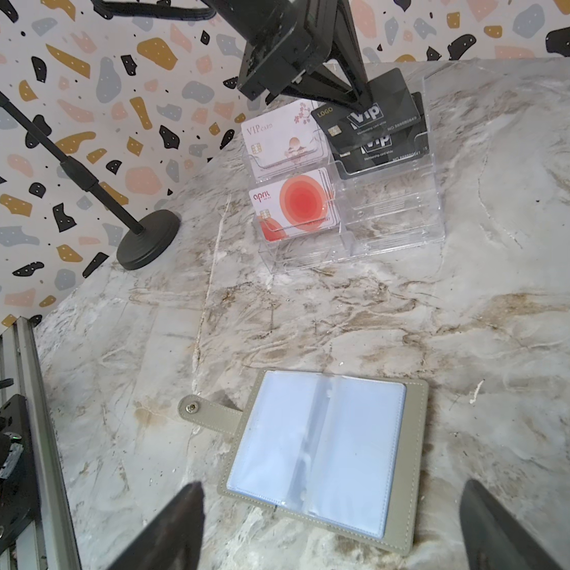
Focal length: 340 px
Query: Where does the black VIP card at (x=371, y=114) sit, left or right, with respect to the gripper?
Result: right
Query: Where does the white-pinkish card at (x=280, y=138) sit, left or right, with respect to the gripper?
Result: left
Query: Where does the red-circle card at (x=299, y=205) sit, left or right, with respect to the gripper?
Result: left
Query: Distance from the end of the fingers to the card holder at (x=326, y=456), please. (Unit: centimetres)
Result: 16.9 centimetres
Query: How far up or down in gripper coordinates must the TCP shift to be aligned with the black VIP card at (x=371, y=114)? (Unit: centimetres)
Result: 9.3 centimetres up
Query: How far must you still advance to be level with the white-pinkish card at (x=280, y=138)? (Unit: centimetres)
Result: 33.8 centimetres
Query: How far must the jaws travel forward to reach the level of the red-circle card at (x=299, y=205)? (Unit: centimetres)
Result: 30.7 centimetres
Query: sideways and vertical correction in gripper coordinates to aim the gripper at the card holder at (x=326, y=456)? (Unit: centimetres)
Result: 0.5 centimetres left / 12.0 centimetres down
